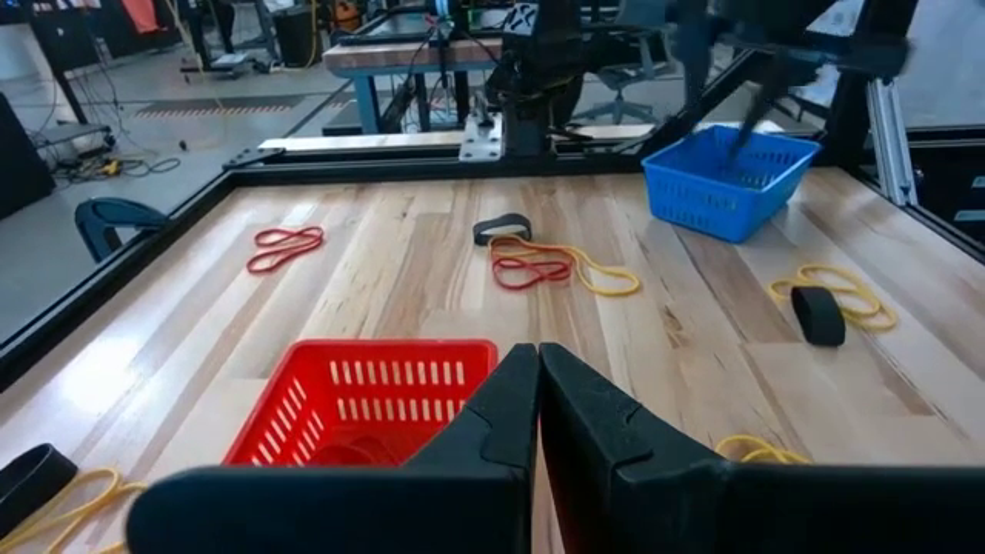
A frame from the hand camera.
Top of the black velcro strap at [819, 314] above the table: 0.019m
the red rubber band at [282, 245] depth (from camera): 0.485m
